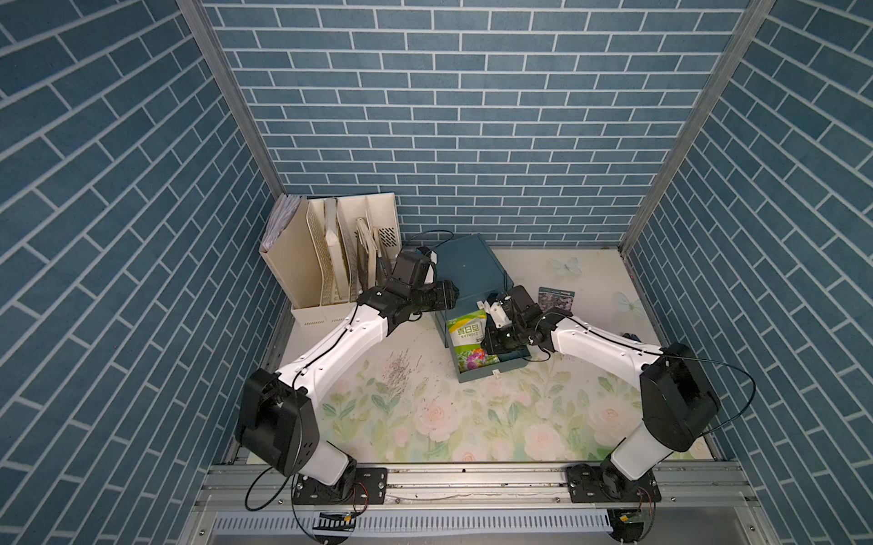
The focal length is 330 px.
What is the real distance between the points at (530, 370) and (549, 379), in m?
0.057
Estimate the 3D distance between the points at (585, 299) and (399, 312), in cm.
72.2
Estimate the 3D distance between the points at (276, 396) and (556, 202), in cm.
97.6
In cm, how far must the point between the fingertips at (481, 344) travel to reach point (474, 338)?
2.4
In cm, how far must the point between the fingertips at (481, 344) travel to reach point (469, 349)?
3.4
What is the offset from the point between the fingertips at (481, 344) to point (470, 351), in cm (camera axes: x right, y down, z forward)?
-2.8, 1.8, -0.6
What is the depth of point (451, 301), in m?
0.744
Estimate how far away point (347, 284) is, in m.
1.020
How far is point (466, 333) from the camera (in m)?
0.896
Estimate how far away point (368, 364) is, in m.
0.948
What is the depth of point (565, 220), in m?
1.181
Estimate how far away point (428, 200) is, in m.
1.112
